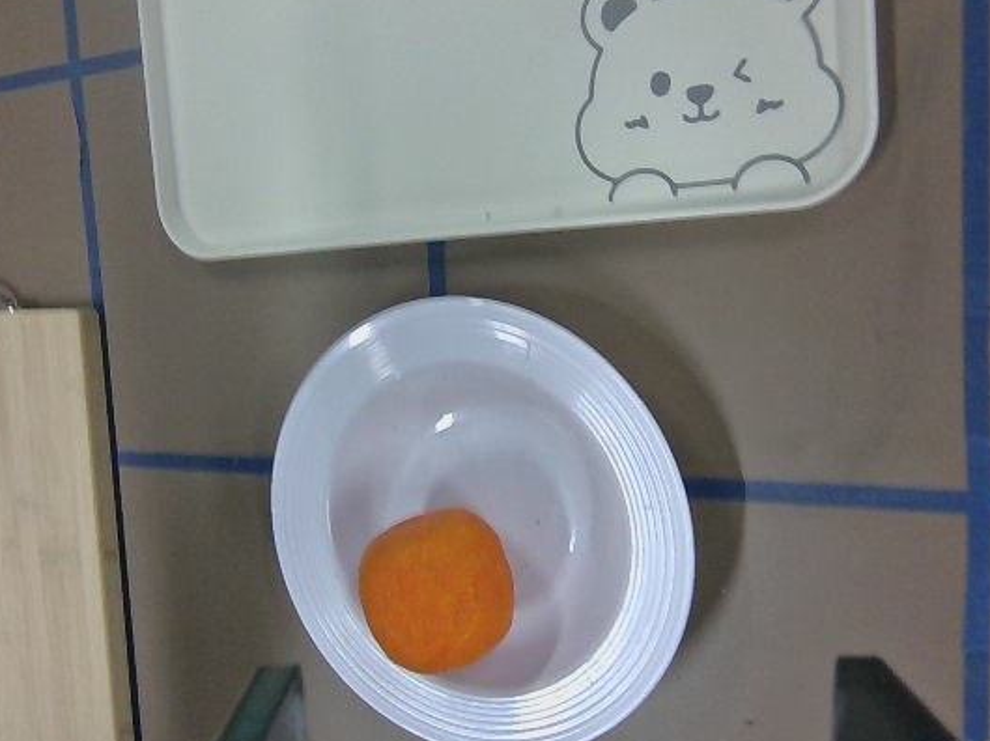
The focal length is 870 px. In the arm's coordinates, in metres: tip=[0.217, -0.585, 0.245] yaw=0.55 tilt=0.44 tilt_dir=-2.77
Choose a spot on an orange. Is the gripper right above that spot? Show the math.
Orange: pixel (434, 575)
Going straight down, the gripper lands at: (763, 470)
Error right in the image ≈ -0.134 m
Error up in the image ≈ -0.043 m
Image right, in the arm's axes = (cos(yaw), sin(yaw)) = (cos(0.55), sin(0.55)) = (0.853, 0.523)
Image up, in the arm's axes = (-sin(yaw), cos(yaw)) = (-0.523, 0.853)
Move = error right * image right + error up * image up = -0.134 * (0.853, 0.523) + (-0.043) * (-0.523, 0.853) = (-0.092, -0.107) m
New position = tip + move = (0.217, -0.585) + (-0.092, -0.107) = (0.125, -0.692) m
Length of the move = sqrt((-0.092)^2 + (-0.107)^2) = 0.141 m
Lined up (within 0.02 m)? 0.141 >= 0.02, so no
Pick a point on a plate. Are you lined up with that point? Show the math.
Plate: pixel (454, 402)
Going straight down, the gripper lands at: (763, 470)
Error right in the image ≈ -0.146 m
Error up in the image ≈ 0.032 m
Image right, in the arm's axes = (cos(yaw), sin(yaw)) = (cos(0.55), sin(0.55)) = (0.853, 0.523)
Image up, in the arm's axes = (-sin(yaw), cos(yaw)) = (-0.523, 0.853)
Move = error right * image right + error up * image up = -0.146 * (0.853, 0.523) + 0.032 * (-0.523, 0.853) = (-0.141, -0.049) m
New position = tip + move = (0.217, -0.585) + (-0.141, -0.049) = (0.076, -0.634) m
Length of the move = sqrt((-0.141)^2 + (-0.049)^2) = 0.149 m
Lined up (within 0.02 m)? 0.149 >= 0.02, so no
